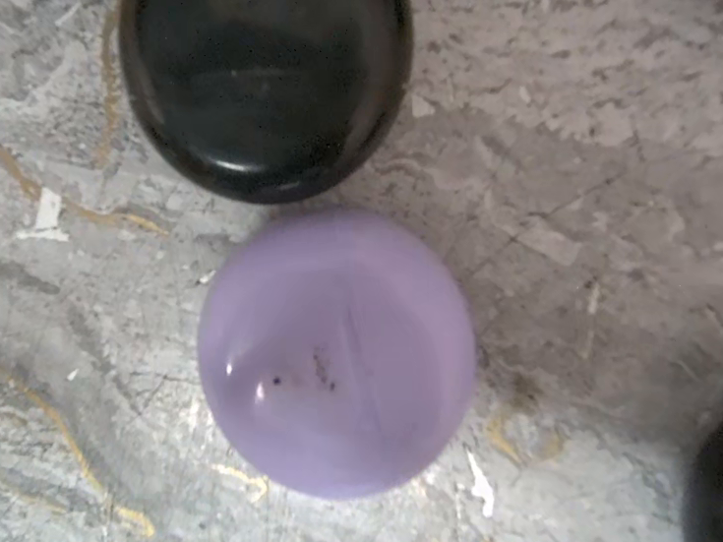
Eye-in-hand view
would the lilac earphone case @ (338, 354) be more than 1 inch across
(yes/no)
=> Yes
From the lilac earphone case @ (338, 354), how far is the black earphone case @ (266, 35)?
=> About 1.9 inches
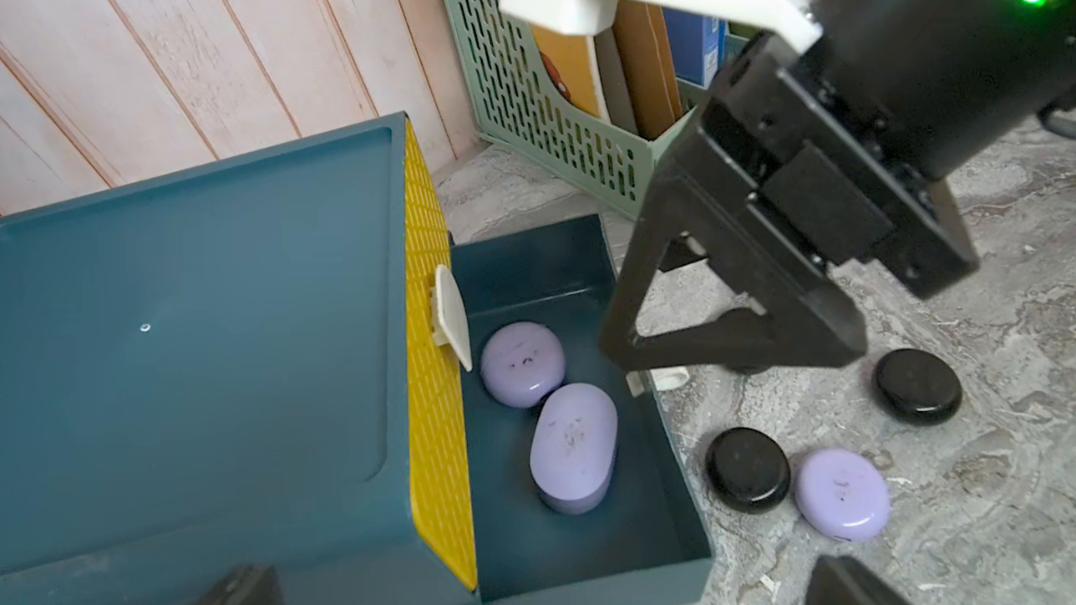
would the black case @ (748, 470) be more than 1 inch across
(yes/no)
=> Yes
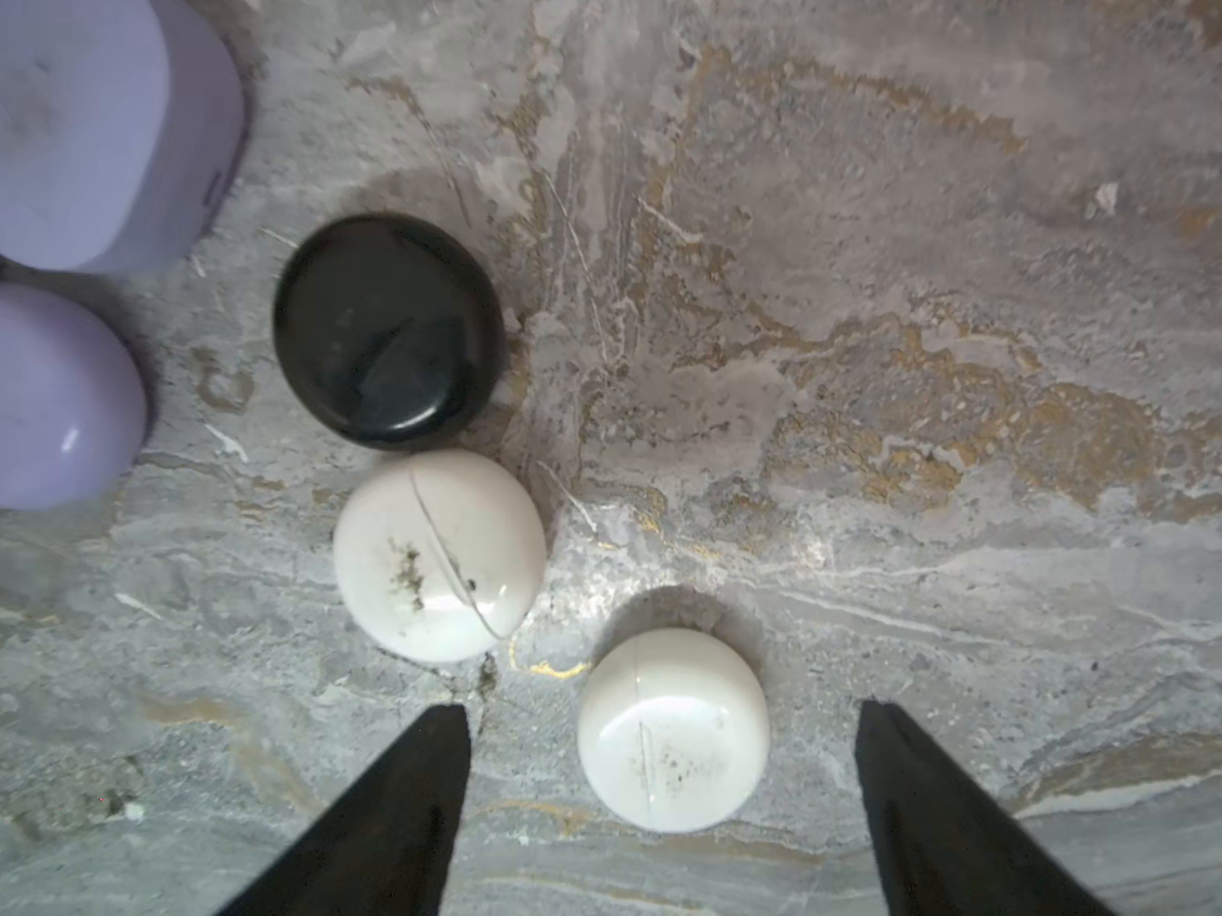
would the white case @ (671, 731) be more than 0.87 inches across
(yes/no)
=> Yes
